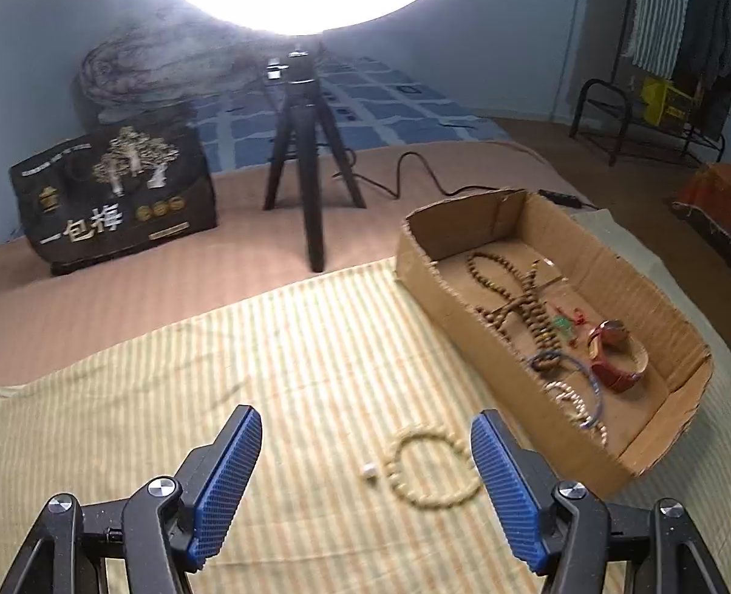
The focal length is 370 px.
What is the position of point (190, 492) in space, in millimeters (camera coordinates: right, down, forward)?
(-40, 44, 69)

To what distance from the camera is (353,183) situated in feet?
1.341

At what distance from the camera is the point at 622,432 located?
0.224 meters

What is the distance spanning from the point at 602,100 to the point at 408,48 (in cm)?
121.7

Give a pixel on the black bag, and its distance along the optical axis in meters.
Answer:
[113, 201], 0.328 meters

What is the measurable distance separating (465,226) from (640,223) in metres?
1.235

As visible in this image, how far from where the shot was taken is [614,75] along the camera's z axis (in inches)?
48.87

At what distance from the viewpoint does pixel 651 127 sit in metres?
1.421

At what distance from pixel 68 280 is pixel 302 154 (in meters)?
0.306

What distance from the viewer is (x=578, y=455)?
0.598 feet

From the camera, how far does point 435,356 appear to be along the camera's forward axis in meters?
0.280

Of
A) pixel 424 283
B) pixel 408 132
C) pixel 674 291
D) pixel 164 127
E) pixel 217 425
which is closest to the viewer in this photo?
pixel 217 425

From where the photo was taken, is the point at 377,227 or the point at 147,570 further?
the point at 377,227

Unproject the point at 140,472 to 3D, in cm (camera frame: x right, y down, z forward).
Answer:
(-15.5, 11.8, 20.2)

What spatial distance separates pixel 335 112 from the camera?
0.728 m

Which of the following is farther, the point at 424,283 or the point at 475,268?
the point at 475,268

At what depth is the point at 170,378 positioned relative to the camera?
0.257 meters

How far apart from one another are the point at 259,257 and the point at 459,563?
1.042ft
